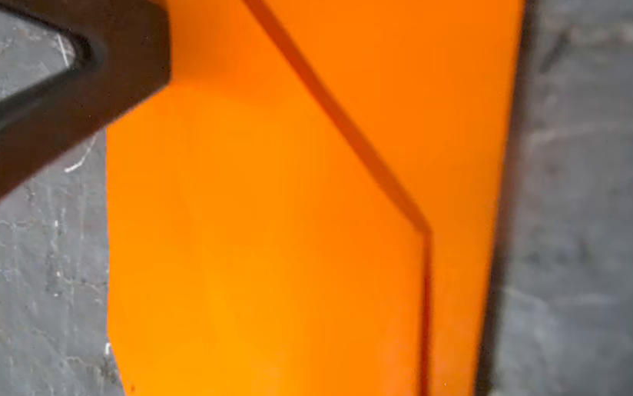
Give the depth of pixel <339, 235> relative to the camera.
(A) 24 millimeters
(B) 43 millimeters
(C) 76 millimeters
(C) 76 millimeters
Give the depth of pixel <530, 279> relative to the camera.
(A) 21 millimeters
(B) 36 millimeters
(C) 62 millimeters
(C) 62 millimeters
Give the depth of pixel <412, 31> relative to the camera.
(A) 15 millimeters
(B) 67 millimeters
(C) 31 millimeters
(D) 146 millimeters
(B) 67 millimeters
